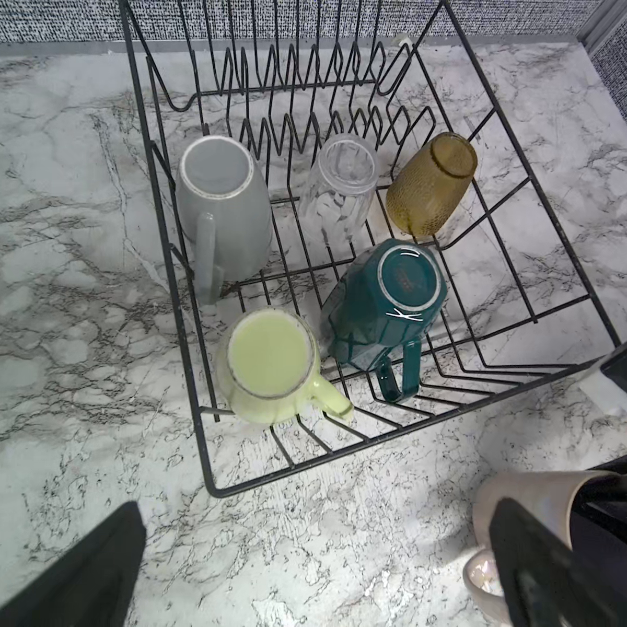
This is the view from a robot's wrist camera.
Seen from the wrist camera, if the arm fetches the amber tumbler and brings it back to the gripper's starting point, is the trip out a move to the left?
Options: no | yes

no

Between the amber tumbler and the pale yellow-green mug at (269, 380), which has the larger pixel column number, counting from the image's left edge: the amber tumbler or the pale yellow-green mug at (269, 380)?
Options: the pale yellow-green mug | the amber tumbler

the amber tumbler

If the dark teal mug at (384, 301) shifted slightly right in the frame, would the horizontal distance between the dark teal mug at (384, 301) and the pale yellow-green mug at (269, 380) shrink?
Options: no | yes

no

Were the dark teal mug at (384, 301) dragged directly toward the gripper, would it drift right or left in this view?
Options: right | left

left

If y coordinates were measured upward from the bottom edge of the photo, which of the amber tumbler or the dark teal mug at (384, 301) would have the larger y?
Options: the amber tumbler | the dark teal mug

the amber tumbler

Would the amber tumbler need a longer hook than the pale yellow-green mug at (269, 380) to pull it in to the camera?
Options: no | yes

yes

